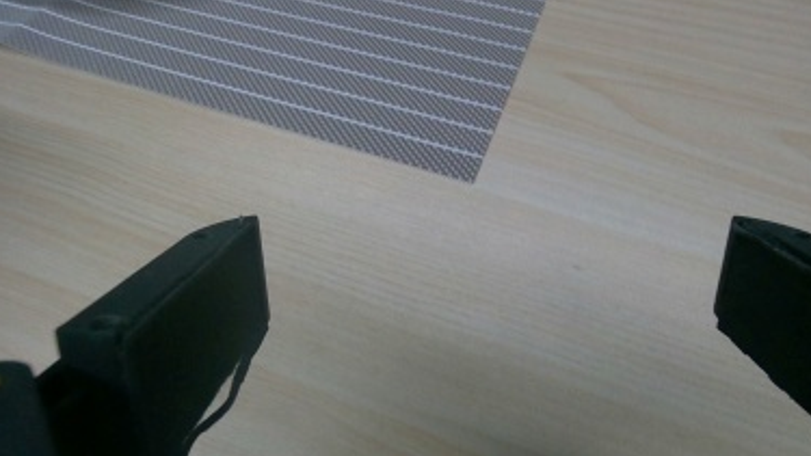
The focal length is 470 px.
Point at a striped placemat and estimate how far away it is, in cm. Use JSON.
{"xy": [342, 39], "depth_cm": 21.5}
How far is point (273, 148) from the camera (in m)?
0.182
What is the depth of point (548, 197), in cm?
17.0
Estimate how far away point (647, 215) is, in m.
0.166
